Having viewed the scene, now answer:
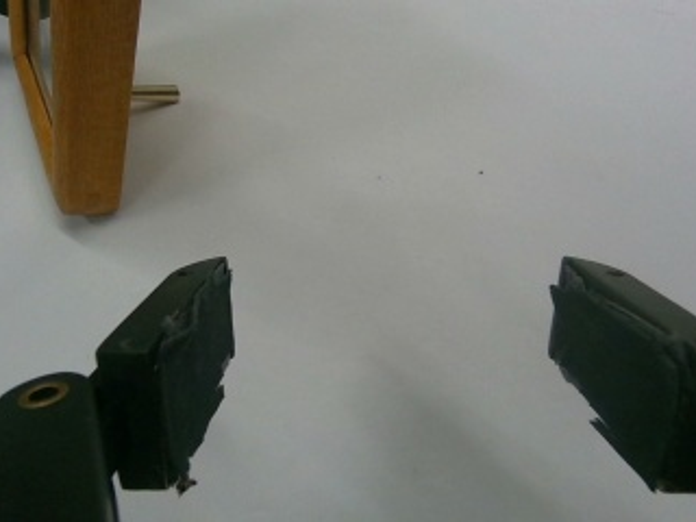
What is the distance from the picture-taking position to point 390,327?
0.515 feet

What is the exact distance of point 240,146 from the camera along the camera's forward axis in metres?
0.209

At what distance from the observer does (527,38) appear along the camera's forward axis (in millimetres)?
263

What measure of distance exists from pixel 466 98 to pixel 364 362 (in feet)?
0.478

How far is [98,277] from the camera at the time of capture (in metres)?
0.169

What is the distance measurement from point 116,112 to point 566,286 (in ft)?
0.488

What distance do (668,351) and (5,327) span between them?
18.5cm

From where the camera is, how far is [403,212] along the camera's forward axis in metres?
0.186

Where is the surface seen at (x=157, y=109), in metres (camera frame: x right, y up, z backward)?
(-0.091, 0.072, -0.226)

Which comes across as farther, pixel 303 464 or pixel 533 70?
pixel 533 70

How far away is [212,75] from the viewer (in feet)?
0.798

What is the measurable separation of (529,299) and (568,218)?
44mm

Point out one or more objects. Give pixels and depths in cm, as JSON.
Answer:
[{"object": "small metal peg", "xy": [155, 94], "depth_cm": 22.5}]

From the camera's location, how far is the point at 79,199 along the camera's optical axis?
174 mm

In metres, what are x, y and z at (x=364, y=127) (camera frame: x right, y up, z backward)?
(0.008, 0.061, -0.217)

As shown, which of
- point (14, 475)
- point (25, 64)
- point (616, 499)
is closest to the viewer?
point (14, 475)

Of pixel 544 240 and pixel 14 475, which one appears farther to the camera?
pixel 544 240

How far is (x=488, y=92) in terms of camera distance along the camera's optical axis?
0.232 metres
